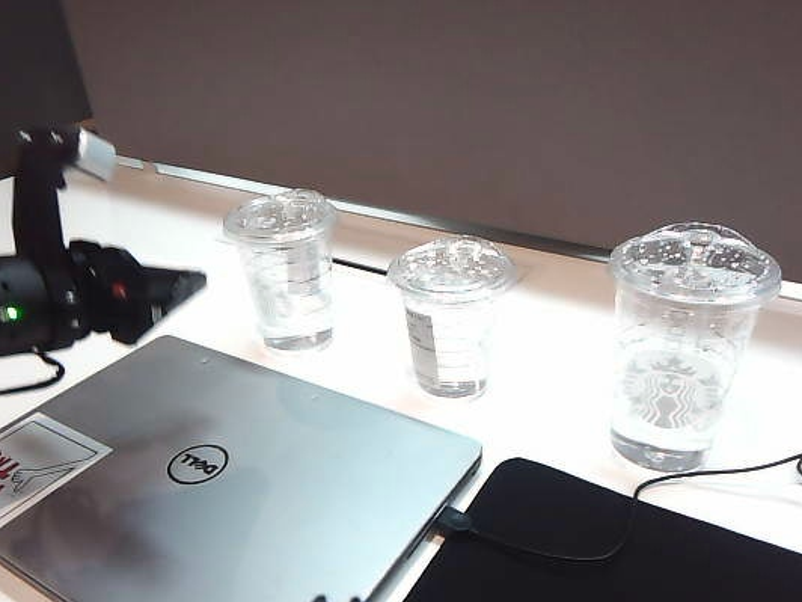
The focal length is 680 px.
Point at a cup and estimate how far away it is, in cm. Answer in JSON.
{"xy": [279, 272], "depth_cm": 56.6}
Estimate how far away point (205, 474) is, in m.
0.458
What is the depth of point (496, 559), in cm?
40.6
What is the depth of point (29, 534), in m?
0.419
